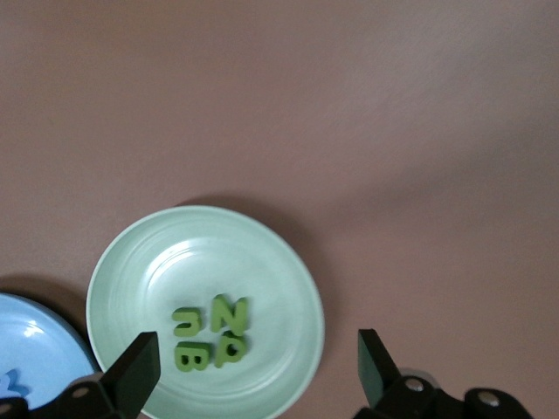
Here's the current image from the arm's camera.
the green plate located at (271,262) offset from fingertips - Right by 0 centimetres, up by 0 centimetres, forward by 12 centimetres
